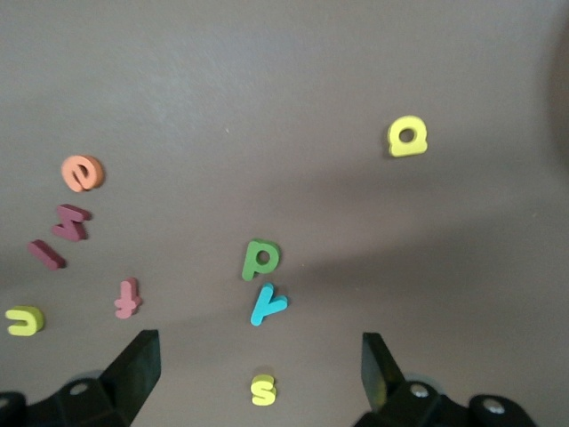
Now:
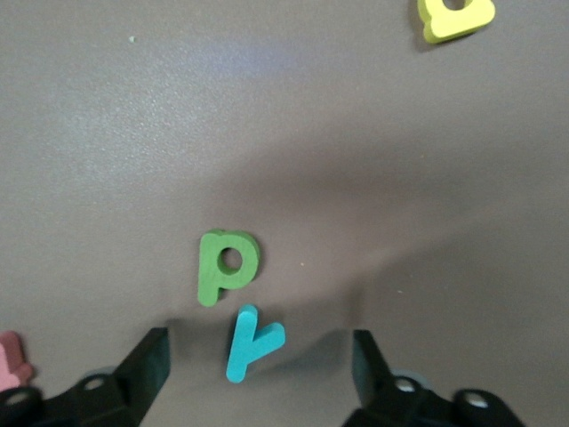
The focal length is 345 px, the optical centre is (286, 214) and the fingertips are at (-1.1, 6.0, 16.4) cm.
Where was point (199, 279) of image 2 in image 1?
[244, 265]
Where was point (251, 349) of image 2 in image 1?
[267, 308]
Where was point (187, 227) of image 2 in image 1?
[240, 235]
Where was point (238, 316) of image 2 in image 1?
[262, 288]
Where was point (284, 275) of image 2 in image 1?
[292, 269]
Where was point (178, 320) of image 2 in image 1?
[228, 286]
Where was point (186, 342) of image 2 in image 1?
[230, 298]
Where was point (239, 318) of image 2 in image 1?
[262, 290]
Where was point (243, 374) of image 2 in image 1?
[260, 321]
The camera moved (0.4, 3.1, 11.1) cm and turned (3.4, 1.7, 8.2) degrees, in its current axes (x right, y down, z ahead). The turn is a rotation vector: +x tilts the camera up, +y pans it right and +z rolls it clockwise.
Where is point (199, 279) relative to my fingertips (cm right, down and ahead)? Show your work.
In image 1: (244, 265)
Lens distortion: small
With the camera's turn undone = (244, 265) rotated by (-3.4, -1.7, -8.2) degrees = (242, 293)
Shift in x = 242 − 199 = 43 px
Pixels from centre = 242 − 286 = -44 px
Depth = (focal length × move right − pixels from centre × move ahead) / shift = (345 × 0.4 − (-44) × 11.1) / 43 = (138 − (-488.4)) / 43 = 626.4 / 43 = 14.6 cm
Right of the camera = (x − centre x) × depth / focal length = (199 − 286) × 14.6 / 345 = -3.7 cm
Down from the camera = (y − centre y) × depth / focal length = (279 − 214) × 14.6 / 345 = 2.8 cm
Offset = (right, down, depth) − fingertips = (-3.7, 2.8, 14.6) − (-1.1, 6.0, 16.4) = (-2.6, -3.2, -1.8) cm
Is that point where the fingertips would close? no
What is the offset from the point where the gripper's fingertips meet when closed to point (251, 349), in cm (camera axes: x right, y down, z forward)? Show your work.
In image 1: (267, 308)
Lens distortion: small
With the camera's turn undone = (267, 308) rotated by (-3.4, -1.7, -8.2) degrees = (272, 333)
Shift in x = 272 − 251 = 21 px
Pixels from centre = 272 − 286 = -14 px
Depth = (focal length × move right − pixels from centre × move ahead) / shift = (345 × 0.4 − (-14) × 11.1) / 21 = (138 − (-155.4)) / 21 = 293.4 / 21 = 14.0 cm
Right of the camera = (x − centre x) × depth / focal length = (251 − 286) × 14.0 / 345 = -1.4 cm
Down from the camera = (y − centre y) × depth / focal length = (349 − 214) × 14.0 / 345 = 5.5 cm
Offset = (right, down, depth) − fingertips = (-1.4, 5.5, 14.0) − (-1.1, 6.0, 16.4) = (-0.3, -0.5, -2.4) cm
Is that point where the fingertips would close? yes
